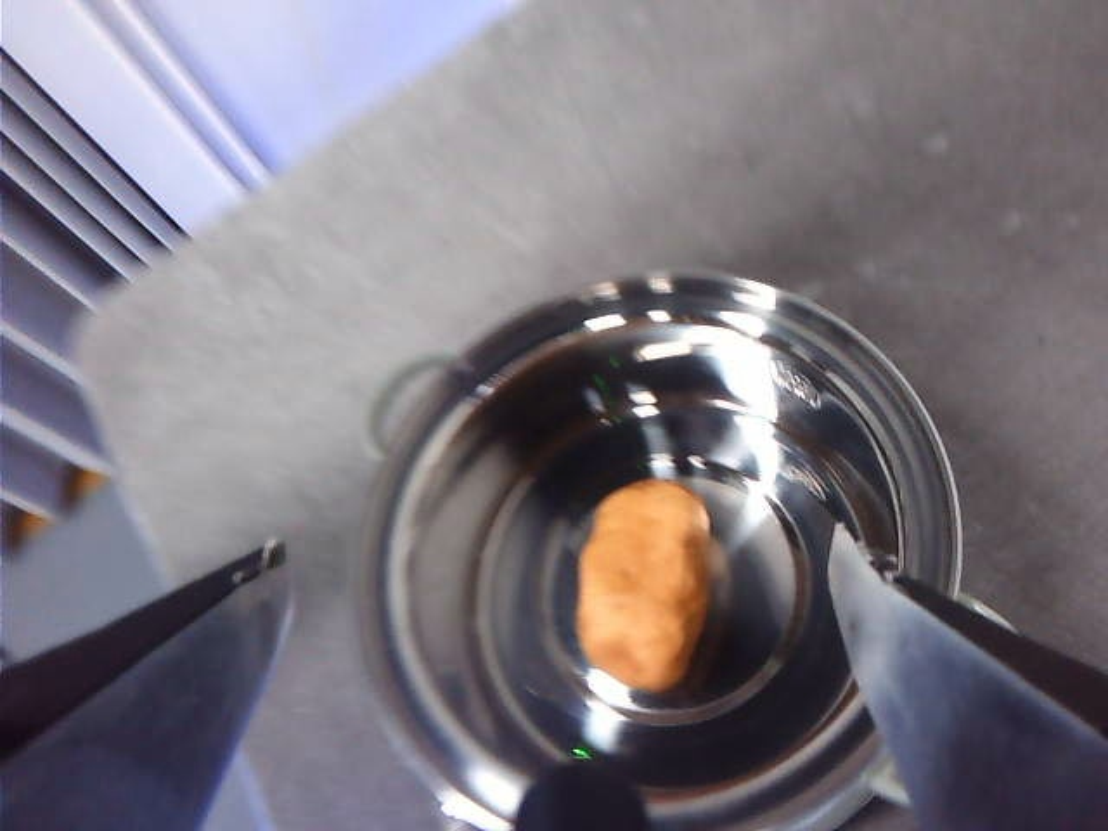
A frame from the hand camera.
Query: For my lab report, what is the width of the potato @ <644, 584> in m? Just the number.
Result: 0.059
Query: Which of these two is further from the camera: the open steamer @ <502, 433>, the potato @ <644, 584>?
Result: open steamer
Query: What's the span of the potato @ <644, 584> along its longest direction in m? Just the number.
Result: 0.090
